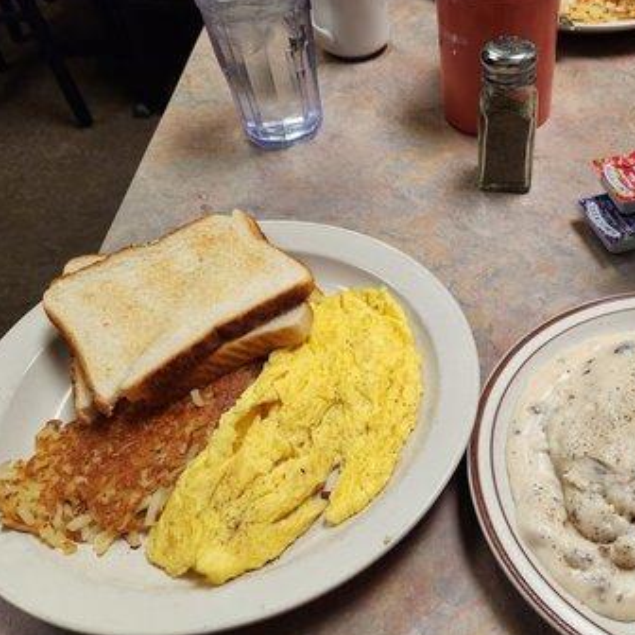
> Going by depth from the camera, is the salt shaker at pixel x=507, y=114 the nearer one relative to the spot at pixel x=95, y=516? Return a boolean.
false
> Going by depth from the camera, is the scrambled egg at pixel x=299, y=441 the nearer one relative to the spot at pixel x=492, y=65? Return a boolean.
true
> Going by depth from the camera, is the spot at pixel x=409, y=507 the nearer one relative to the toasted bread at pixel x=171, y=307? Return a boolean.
true
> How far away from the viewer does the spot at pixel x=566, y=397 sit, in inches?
19.8 inches
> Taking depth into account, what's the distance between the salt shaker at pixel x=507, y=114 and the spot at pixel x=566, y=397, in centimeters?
20.1 centimeters
